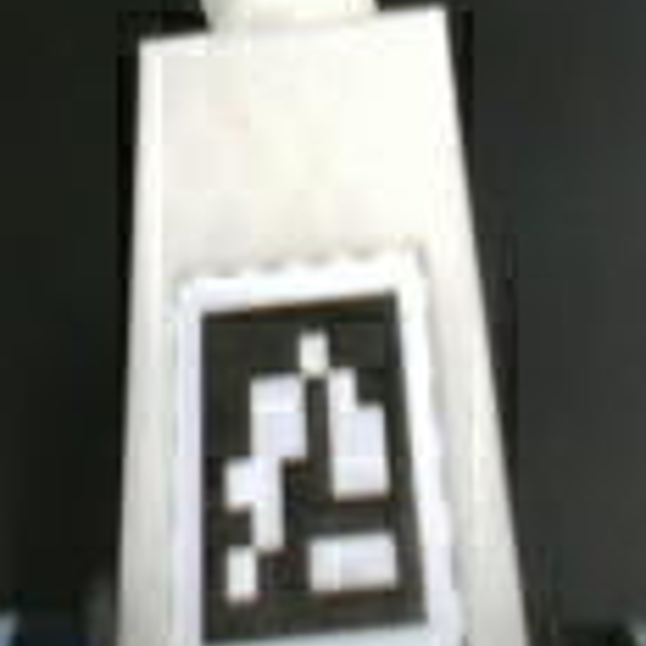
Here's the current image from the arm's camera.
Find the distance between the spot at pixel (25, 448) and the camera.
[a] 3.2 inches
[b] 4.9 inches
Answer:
b
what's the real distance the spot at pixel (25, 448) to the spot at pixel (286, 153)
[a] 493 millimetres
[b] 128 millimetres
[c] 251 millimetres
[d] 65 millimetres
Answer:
d
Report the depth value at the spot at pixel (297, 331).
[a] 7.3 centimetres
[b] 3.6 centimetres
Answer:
a
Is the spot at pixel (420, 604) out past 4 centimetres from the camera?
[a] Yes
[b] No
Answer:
a
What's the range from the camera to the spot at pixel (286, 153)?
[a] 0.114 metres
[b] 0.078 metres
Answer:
b
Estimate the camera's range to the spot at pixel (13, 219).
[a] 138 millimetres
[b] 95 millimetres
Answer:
a
